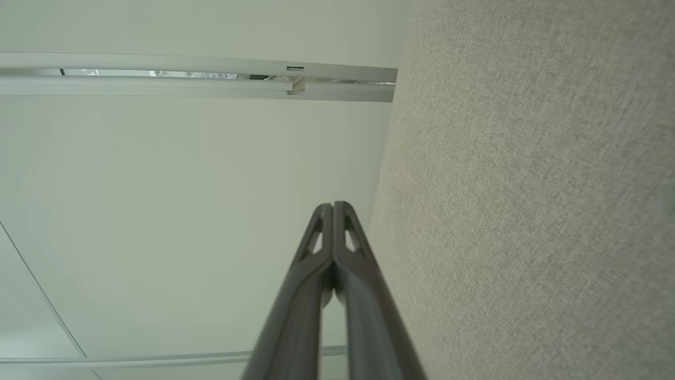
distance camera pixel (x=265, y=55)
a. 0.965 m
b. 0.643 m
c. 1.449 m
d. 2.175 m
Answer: b
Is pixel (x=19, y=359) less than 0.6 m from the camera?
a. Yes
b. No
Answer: b
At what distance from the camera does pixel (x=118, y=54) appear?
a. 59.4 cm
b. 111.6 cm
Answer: a
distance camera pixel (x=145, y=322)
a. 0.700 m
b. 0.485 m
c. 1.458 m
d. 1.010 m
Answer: d
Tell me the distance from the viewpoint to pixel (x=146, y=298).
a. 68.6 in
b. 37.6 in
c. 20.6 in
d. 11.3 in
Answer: b
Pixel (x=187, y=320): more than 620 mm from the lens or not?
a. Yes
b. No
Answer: a
